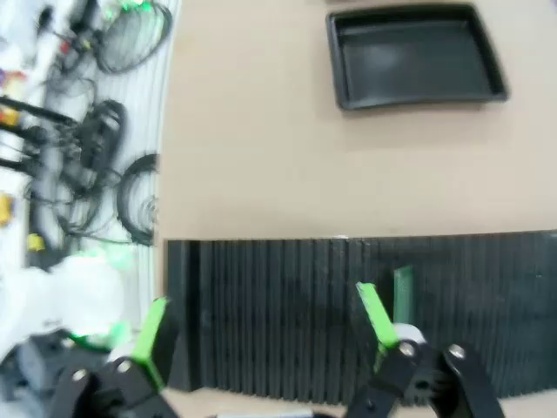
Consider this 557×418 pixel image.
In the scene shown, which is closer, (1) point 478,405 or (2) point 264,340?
(1) point 478,405

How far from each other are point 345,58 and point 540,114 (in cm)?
24.4

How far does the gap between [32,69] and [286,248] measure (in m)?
1.086

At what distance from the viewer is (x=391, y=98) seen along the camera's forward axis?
0.285 meters

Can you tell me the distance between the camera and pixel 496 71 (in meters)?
0.255

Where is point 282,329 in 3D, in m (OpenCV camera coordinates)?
(0.002, 0.117, 0.308)

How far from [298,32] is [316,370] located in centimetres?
40.0

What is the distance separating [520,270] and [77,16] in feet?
4.057

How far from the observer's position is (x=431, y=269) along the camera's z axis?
27.0cm

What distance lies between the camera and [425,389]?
0.285ft

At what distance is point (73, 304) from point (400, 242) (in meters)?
0.520

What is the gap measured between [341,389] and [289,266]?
14.1 centimetres

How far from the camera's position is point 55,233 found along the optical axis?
2.148 feet

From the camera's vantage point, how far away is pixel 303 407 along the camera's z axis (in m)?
0.298

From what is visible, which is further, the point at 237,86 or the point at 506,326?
the point at 237,86

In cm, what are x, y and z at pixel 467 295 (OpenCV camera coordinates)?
(17.8, 7.6, 25.7)

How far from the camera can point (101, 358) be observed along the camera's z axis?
1.817 ft

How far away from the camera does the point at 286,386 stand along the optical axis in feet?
0.983

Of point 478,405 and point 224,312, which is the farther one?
point 224,312

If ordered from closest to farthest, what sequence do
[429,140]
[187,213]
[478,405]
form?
[478,405] → [429,140] → [187,213]

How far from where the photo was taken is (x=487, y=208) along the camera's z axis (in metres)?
0.275

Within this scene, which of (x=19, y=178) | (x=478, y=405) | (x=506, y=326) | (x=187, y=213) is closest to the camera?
(x=478, y=405)

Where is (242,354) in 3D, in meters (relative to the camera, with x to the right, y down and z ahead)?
(-0.041, 0.151, 0.317)
